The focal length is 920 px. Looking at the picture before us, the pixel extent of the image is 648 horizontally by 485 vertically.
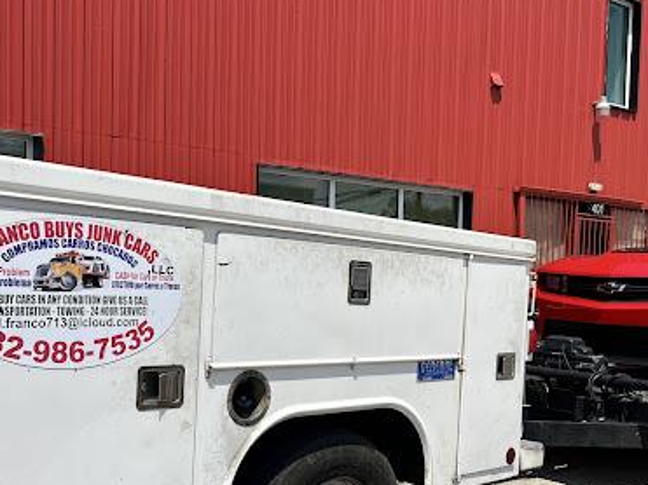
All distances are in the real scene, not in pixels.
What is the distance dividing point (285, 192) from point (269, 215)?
626 cm

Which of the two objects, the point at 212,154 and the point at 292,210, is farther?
the point at 212,154

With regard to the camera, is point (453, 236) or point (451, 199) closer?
point (453, 236)

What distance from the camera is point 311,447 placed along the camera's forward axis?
3.51 metres

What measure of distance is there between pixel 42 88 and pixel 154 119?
1017 millimetres

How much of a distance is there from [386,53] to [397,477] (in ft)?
22.6

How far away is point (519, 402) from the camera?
14.7ft

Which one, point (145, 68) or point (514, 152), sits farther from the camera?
point (514, 152)

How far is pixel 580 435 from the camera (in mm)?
5442

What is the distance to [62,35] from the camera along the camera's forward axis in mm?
7946

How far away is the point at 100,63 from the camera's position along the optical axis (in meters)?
8.15

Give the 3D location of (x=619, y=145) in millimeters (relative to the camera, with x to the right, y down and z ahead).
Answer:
(4331, -1433, 13328)

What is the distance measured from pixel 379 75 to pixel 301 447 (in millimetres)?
7222

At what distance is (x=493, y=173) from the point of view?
11482 mm

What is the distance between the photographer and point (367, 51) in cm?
1010

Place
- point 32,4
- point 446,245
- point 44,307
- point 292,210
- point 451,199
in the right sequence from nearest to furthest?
point 44,307, point 292,210, point 446,245, point 32,4, point 451,199

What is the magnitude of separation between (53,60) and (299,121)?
8.34ft

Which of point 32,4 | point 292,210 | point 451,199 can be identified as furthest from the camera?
point 451,199

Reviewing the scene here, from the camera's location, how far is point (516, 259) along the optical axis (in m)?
4.45

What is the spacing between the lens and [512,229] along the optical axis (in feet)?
38.7

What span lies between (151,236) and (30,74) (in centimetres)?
520

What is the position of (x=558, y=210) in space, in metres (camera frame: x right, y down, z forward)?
(3.22, -0.45, 12.53)

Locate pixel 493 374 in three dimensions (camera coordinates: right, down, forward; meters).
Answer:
(0.80, 0.62, 4.29)
